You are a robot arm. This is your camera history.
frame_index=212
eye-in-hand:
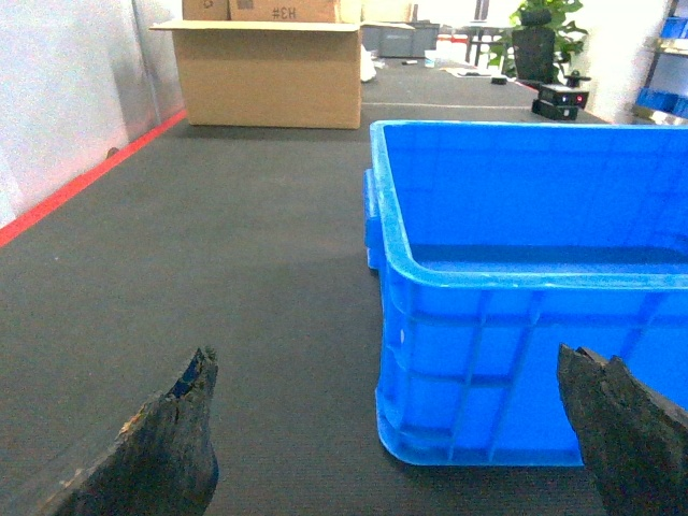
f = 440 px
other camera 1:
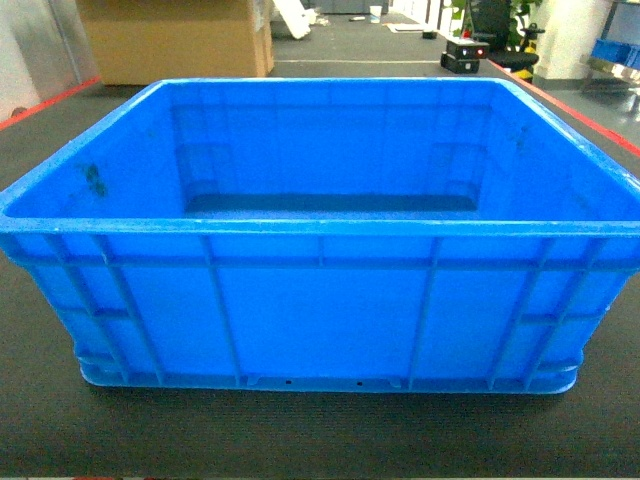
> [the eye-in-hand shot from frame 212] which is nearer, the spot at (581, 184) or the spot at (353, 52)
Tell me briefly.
The spot at (581, 184) is closer.
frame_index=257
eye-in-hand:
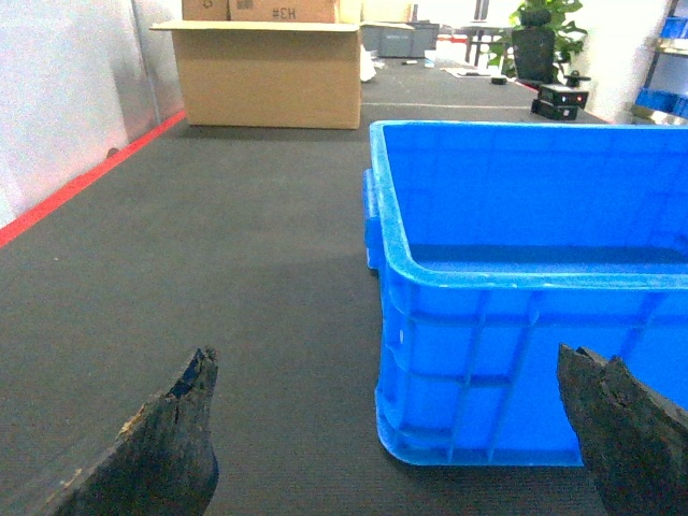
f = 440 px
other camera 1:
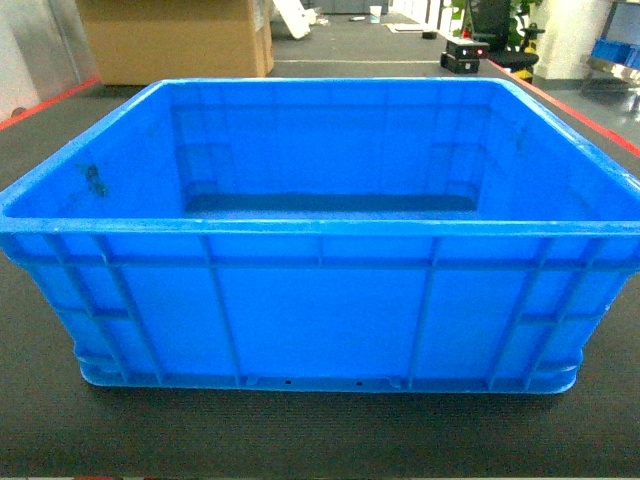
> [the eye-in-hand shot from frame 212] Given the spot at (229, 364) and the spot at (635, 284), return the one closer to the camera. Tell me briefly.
The spot at (635, 284) is closer to the camera.
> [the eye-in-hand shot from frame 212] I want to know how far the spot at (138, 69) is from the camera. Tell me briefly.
The spot at (138, 69) sits about 106.5 cm away.
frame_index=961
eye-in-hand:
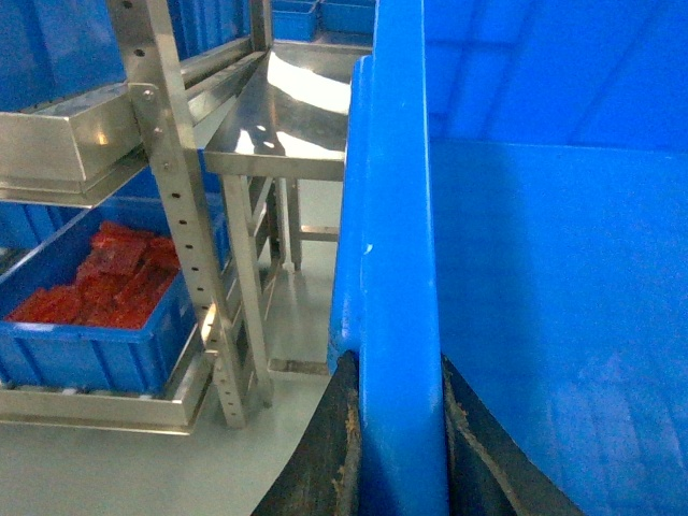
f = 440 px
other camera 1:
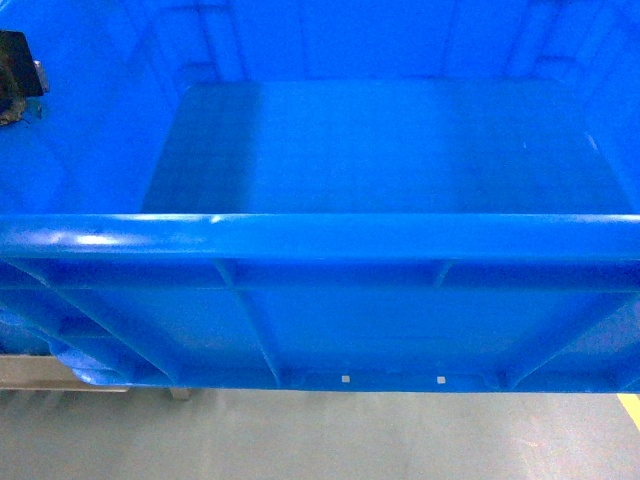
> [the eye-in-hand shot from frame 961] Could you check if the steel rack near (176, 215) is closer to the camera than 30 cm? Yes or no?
no
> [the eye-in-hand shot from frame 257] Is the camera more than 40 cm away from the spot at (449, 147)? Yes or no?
yes
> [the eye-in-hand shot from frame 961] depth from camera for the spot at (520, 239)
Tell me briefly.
Looks like 28.6 cm.
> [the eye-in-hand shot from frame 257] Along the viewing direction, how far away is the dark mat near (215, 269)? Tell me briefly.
The depth is 54.6 cm.
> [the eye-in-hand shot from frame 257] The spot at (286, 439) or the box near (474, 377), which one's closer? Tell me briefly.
Looks like the box near (474, 377).
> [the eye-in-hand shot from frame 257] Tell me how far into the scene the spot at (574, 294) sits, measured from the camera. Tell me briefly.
I'd say 22.9 cm.
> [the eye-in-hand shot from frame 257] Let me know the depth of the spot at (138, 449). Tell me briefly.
Close to 7.4 cm.
